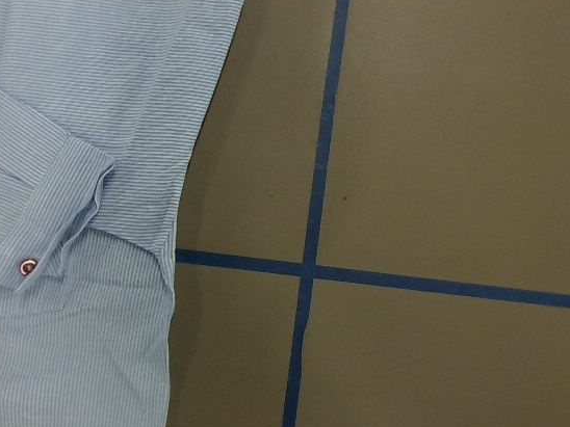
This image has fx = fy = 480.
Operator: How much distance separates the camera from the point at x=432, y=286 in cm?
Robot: approximately 35.8 cm
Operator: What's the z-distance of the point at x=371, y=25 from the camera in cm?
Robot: approximately 36.5 cm
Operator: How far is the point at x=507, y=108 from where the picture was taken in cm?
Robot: approximately 36.4 cm
